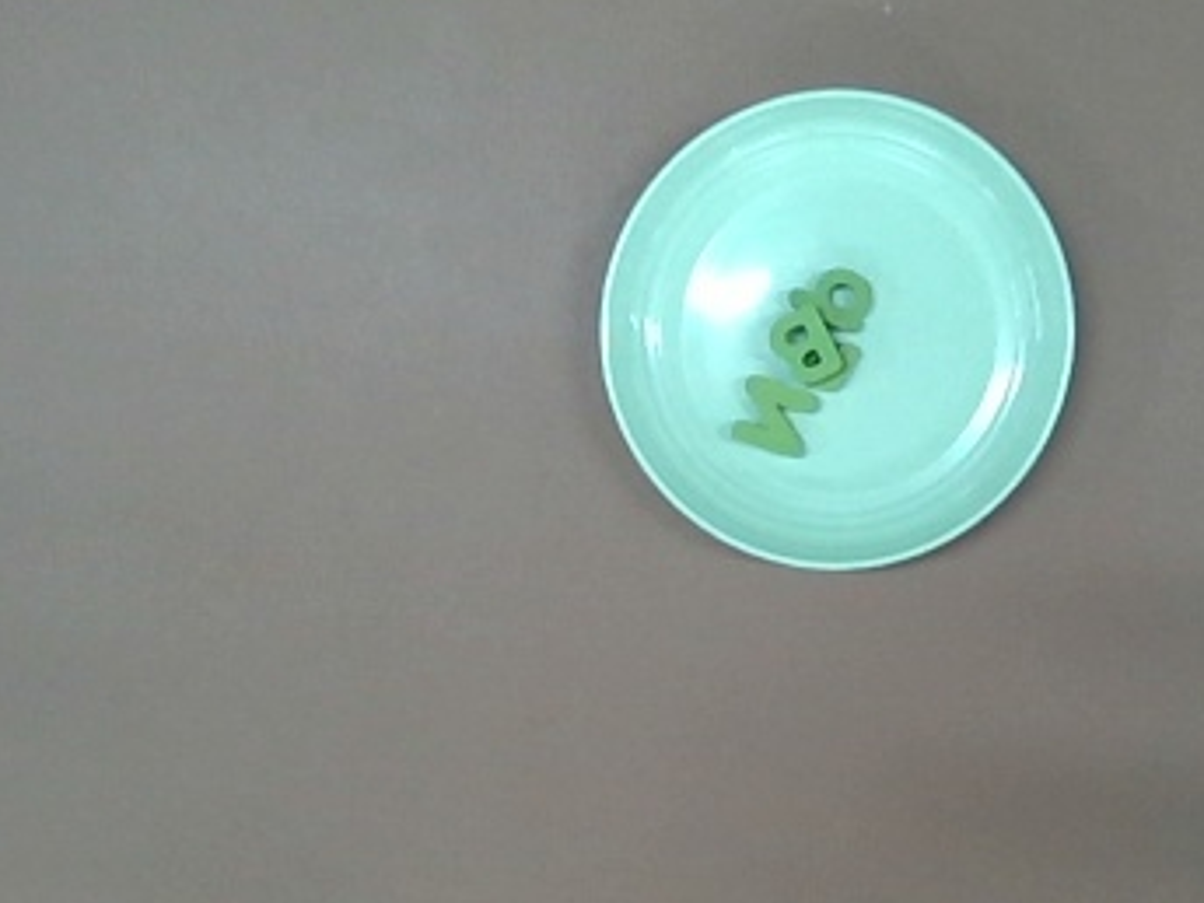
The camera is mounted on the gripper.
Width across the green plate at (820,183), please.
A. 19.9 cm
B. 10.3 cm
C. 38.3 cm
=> A. 19.9 cm
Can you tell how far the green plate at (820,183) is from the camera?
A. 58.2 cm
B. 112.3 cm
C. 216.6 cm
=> A. 58.2 cm
